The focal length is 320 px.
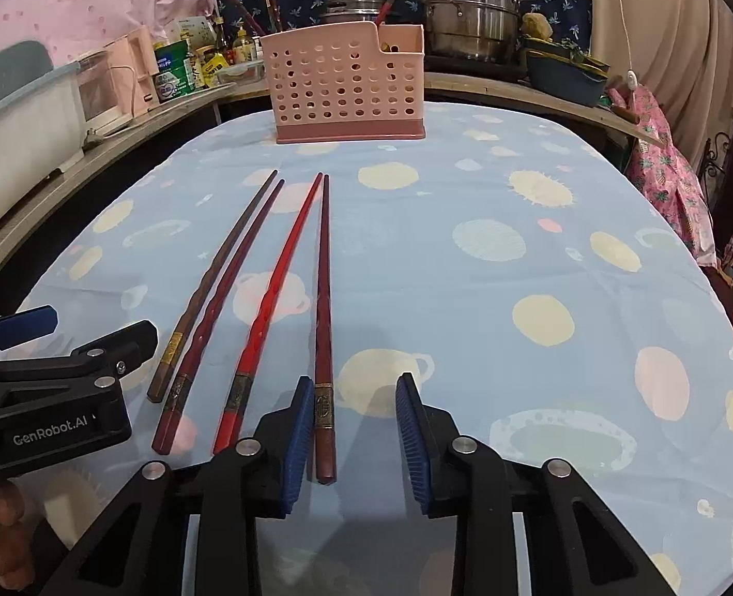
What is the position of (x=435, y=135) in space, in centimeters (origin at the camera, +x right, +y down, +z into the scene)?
(8.3, -19.3, 34.2)

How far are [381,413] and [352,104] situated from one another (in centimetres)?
32.6

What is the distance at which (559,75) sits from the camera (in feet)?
1.70

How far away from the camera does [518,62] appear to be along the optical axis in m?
0.65

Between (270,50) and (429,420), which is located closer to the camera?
(429,420)

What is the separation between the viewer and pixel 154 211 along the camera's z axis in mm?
264

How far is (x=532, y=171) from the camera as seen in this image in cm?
26.9

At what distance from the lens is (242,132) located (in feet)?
1.41

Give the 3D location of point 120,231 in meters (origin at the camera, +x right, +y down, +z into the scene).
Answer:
(-0.248, -0.070, 0.249)

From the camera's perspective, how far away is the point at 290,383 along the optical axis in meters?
0.13

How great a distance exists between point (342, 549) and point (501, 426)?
0.07 meters

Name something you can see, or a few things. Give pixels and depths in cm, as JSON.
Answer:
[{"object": "bright red chopstick", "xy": [274, 289], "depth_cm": 17.0}, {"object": "dark red chopstick", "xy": [324, 322], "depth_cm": 15.2}, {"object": "maroon chopstick", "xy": [231, 281], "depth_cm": 17.9}]

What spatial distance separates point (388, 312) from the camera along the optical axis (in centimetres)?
15.7

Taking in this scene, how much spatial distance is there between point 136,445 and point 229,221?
177mm

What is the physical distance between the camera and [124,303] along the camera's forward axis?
17.5 centimetres

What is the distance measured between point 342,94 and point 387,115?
2.22 inches

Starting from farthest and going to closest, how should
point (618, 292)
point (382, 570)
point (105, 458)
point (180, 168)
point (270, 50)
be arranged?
1. point (180, 168)
2. point (270, 50)
3. point (618, 292)
4. point (105, 458)
5. point (382, 570)
